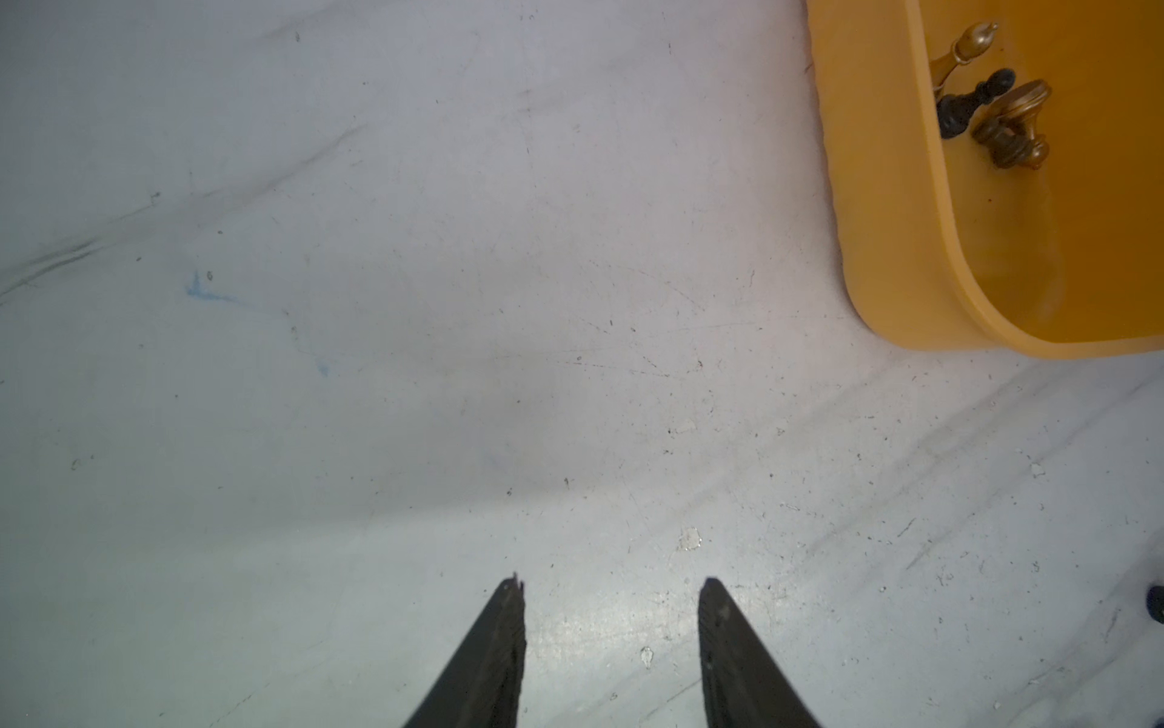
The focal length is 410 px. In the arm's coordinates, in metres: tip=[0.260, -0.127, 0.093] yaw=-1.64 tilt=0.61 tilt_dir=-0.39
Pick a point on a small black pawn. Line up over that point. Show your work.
Small black pawn: at (955, 107)
Going straight down, the gripper lands at: (557, 513)
Gap right in the image ≈ 0.203 m
Gap up in the image ≈ 0.186 m
Image right, in the arm's axes = (cos(yaw), sin(yaw)) = (cos(-1.64), sin(-1.64)) = (-0.069, -0.998)
Image up, in the arm's axes = (-sin(yaw), cos(yaw)) = (0.998, -0.069)
Move = gap right × image right + gap up × image up = 0.203 × (-0.069, -0.998) + 0.186 × (0.998, -0.069) = (0.172, -0.215) m
Target = tip + move = (0.260, -0.127) + (0.172, -0.215) = (0.432, -0.342) m
Length of the move = √(0.172² + (-0.215)²) = 0.275 m
Lined up before moving (within 0.02 m)? 0.275 ≥ 0.02, so no
